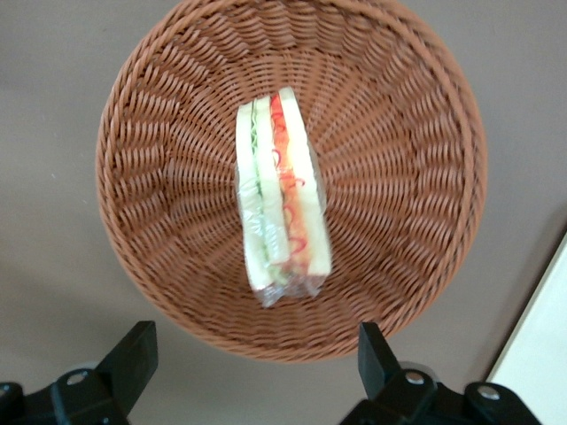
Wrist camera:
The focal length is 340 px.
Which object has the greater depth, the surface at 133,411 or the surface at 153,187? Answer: surface at 133,411
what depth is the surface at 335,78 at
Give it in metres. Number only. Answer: 0.276
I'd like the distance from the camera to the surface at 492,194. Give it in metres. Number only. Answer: 0.304
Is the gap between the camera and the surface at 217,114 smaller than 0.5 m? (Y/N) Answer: Y
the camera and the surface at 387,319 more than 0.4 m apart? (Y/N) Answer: N
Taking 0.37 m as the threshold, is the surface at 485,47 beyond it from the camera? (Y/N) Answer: N
